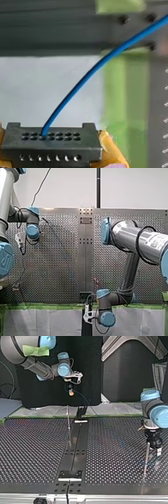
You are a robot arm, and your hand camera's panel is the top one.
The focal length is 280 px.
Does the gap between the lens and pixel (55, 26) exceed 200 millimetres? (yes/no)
Yes.

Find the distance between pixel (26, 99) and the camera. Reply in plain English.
The camera sees pixel (26, 99) at a depth of 38.9 centimetres.

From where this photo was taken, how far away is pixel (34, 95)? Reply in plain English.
Seen from the camera, pixel (34, 95) lies at a depth of 38.3 centimetres.

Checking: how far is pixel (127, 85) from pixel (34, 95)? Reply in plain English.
As the crow flies, pixel (127, 85) to pixel (34, 95) is 12.7 centimetres.

